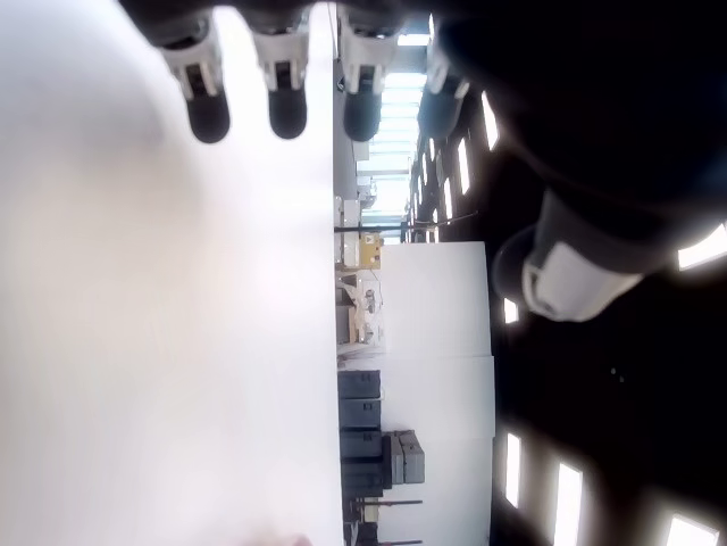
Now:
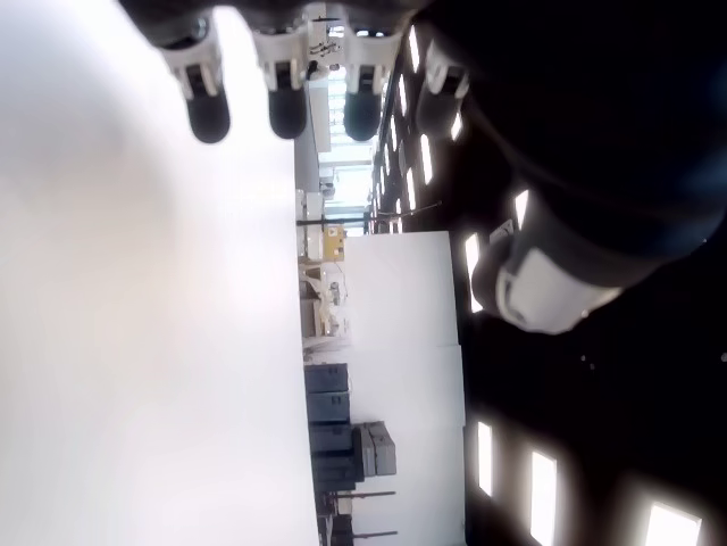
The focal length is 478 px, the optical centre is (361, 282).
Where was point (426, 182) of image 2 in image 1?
[463, 192]
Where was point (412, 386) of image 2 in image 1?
[444, 395]
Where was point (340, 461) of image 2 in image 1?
[369, 467]
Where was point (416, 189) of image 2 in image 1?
[453, 198]
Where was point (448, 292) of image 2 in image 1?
[482, 303]
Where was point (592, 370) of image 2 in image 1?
[621, 383]
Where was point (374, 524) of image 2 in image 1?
[399, 533]
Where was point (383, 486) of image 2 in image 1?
[410, 494]
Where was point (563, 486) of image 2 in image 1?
[588, 497]
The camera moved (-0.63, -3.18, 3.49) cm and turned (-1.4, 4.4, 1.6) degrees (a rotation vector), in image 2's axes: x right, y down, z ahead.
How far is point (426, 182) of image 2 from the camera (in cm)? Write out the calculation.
Match in image 1: (463, 192)
Lens distortion: small
Corrected for the turn = (463, 192) rotated by (1.4, -4.4, -1.6) degrees = (423, 179)
Shift in x = 423 − 426 = -3 px, too small to triangulate
Estimated depth ≈ 459.0 cm
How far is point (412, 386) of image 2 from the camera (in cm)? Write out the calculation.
Match in image 1: (444, 395)
Lens distortion: small
Corrected for the turn = (444, 395) rotated by (1.4, -4.4, -1.6) degrees = (409, 380)
Shift in y = 380 − 386 = -6 px, too small to triangulate
Estimated depth ≈ 441.4 cm
